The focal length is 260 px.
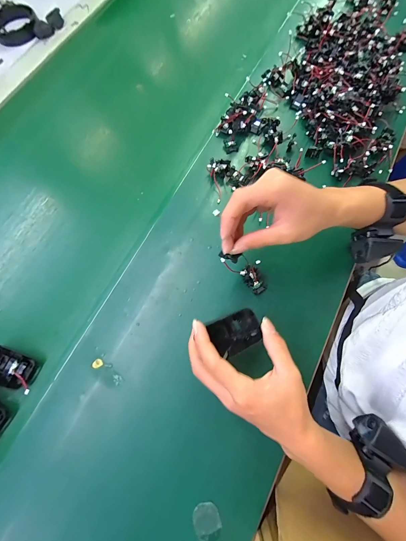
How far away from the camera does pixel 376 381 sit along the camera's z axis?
1.046 feet

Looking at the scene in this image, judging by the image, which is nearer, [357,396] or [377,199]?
[377,199]

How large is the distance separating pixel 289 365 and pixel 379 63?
522 mm

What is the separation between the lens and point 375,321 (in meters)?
0.329

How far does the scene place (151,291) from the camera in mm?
373

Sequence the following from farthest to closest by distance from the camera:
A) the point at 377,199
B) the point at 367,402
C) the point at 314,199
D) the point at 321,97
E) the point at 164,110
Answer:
the point at 164,110 → the point at 321,97 → the point at 367,402 → the point at 377,199 → the point at 314,199

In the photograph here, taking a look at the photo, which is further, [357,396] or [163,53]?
[163,53]

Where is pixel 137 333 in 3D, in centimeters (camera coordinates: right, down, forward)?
(-8.9, 8.6, 35.9)

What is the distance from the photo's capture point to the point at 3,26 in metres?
0.554

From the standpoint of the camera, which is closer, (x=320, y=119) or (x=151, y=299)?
(x=151, y=299)

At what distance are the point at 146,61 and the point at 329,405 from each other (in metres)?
1.285

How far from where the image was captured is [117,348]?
35.2 centimetres

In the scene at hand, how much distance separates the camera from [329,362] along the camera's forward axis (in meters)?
0.433

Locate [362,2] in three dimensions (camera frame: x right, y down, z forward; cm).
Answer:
(32.7, -54.8, 50.6)

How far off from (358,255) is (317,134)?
0.773 ft

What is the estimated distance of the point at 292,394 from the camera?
25.5 cm

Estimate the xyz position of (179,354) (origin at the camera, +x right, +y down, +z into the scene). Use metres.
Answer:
(-0.032, 0.116, 0.361)

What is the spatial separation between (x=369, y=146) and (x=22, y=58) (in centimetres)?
70.6

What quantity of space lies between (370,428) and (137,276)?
1.106 feet

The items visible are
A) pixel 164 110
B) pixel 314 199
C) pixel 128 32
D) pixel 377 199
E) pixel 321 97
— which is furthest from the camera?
pixel 164 110

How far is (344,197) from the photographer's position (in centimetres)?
27.6

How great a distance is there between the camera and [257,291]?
361 mm

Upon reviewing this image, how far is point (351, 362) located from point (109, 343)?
333mm
